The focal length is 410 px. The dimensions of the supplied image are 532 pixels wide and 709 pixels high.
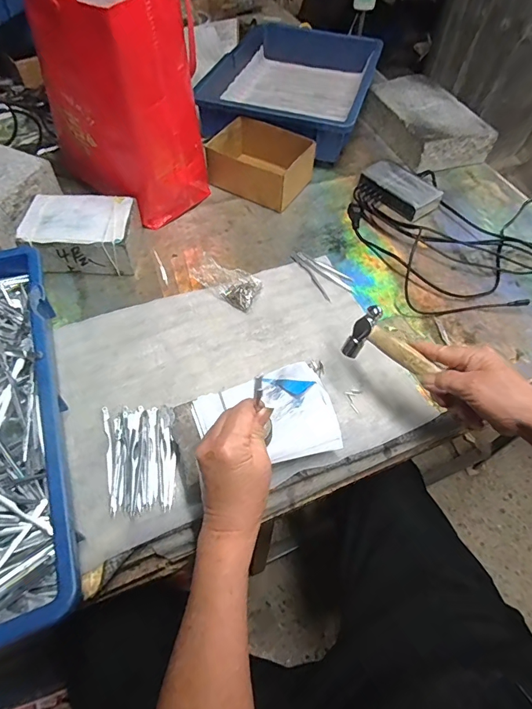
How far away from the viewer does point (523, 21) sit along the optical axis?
122.0 cm

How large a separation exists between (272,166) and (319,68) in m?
0.389

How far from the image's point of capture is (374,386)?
20.24 inches

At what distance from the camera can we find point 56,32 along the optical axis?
1.446ft

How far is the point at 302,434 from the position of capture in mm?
435

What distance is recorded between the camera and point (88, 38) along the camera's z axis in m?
0.433

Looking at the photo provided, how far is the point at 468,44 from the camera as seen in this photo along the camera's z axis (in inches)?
50.65

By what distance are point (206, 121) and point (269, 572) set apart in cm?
88.5

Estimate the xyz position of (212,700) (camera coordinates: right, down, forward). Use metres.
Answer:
(-0.034, 0.222, 0.266)

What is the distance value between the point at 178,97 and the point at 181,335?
0.306 m

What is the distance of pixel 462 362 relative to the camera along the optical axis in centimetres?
38.4

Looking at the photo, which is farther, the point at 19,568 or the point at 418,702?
the point at 19,568

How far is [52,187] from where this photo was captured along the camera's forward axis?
2.033ft

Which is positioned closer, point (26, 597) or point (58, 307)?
point (26, 597)

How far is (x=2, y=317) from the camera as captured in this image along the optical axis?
475 millimetres

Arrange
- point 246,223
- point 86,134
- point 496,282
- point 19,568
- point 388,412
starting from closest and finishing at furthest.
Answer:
point 19,568
point 388,412
point 86,134
point 496,282
point 246,223

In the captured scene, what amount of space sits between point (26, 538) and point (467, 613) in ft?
1.298

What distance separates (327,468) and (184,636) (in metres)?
0.211

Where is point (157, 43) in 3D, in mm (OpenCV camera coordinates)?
(-123, -352, 469)

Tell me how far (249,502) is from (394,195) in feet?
1.841

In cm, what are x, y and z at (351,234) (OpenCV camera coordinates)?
(13.6, -19.1, 65.8)

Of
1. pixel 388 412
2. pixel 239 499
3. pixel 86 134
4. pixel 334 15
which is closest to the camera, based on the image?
pixel 239 499

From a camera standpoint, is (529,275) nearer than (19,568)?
No
